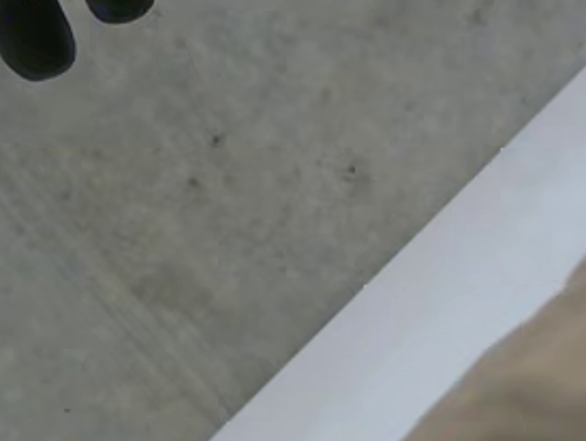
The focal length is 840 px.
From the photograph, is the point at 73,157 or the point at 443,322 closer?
the point at 443,322

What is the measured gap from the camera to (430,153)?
0.733 metres

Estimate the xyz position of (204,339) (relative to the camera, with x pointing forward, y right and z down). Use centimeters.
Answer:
(64.0, -6.6, 9.0)

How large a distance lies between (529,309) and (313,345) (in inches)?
10.49

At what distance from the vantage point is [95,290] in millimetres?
617

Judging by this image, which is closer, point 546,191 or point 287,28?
point 546,191

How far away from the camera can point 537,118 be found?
0.766 m

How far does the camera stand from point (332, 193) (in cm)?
69.4

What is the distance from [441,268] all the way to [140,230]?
0.225 m

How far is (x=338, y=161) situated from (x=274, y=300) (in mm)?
129

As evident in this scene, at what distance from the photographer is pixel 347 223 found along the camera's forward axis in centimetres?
69.5

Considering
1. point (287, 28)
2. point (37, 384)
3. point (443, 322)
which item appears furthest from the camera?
point (287, 28)

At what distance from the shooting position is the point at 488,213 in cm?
61.1

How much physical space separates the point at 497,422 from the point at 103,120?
41.1cm

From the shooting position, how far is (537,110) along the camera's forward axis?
2.562 ft

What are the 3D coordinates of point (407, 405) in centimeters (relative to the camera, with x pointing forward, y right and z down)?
(41.5, 5.8, 9.3)

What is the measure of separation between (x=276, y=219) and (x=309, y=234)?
2.9cm

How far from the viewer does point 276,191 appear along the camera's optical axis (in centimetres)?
67.7

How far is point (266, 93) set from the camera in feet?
2.244

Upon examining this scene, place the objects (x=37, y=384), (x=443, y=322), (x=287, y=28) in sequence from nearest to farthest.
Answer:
(x=443, y=322) → (x=37, y=384) → (x=287, y=28)

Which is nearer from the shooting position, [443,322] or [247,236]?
[443,322]

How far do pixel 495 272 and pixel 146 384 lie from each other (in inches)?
10.92

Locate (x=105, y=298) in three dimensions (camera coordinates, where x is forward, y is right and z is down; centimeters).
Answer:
(61.8, -13.4, 5.7)
